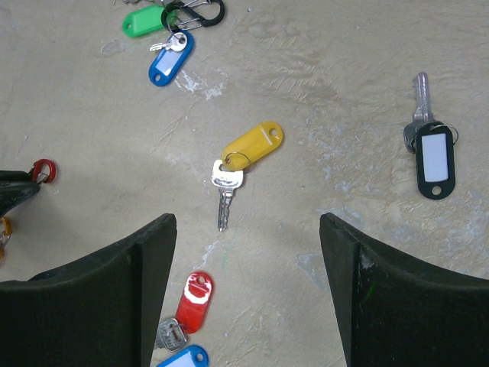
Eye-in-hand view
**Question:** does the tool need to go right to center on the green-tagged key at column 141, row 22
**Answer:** Nope.

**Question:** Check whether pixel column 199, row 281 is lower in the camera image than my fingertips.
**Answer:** Yep.

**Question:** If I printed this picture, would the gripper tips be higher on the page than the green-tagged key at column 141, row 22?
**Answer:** Nope.

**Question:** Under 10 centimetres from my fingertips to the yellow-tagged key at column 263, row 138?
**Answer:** Yep.

